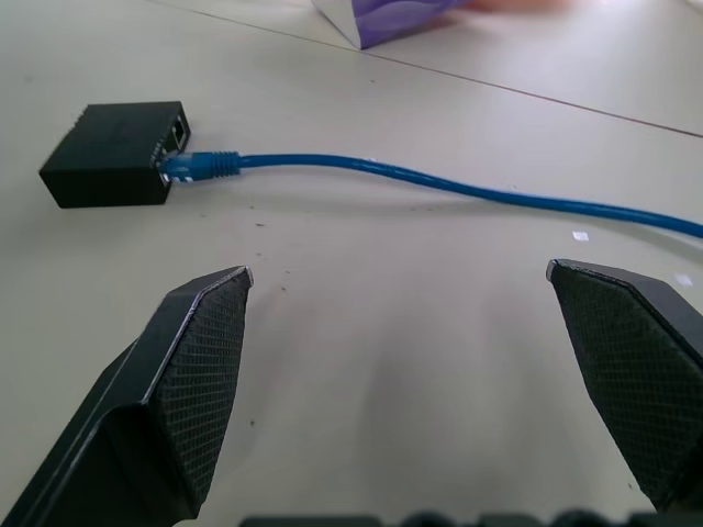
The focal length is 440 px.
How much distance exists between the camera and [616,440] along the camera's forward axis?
0.077 meters

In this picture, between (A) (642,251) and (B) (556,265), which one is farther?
(A) (642,251)

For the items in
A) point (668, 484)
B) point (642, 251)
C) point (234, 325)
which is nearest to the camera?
point (668, 484)

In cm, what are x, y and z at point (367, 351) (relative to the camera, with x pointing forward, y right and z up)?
(12.2, 0.6, -2.5)

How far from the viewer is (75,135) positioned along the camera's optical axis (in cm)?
17.4

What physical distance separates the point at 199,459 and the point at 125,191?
12.9 cm

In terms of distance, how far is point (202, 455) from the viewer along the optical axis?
7.0 cm

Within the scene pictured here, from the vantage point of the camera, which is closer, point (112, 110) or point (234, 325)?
point (234, 325)

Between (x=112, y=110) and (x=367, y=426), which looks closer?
(x=367, y=426)

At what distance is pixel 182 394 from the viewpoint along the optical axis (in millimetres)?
65

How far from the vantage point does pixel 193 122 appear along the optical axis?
210 mm

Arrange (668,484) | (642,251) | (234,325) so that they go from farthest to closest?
1. (642,251)
2. (234,325)
3. (668,484)

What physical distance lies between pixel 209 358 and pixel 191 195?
11.2cm

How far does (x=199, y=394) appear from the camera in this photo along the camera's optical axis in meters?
0.071

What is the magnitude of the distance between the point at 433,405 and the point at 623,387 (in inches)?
1.91

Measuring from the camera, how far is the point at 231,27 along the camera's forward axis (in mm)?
301

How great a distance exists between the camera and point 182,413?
0.212 ft

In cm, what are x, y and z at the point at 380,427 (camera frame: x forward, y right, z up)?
(10.9, 0.9, -4.2)

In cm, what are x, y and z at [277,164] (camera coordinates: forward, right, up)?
(17.6, -2.8, 4.0)

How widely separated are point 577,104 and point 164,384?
242 mm

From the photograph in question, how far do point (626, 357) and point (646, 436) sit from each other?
0.013 meters

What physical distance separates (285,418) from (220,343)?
37mm

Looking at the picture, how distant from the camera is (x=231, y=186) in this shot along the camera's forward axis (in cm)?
17.5
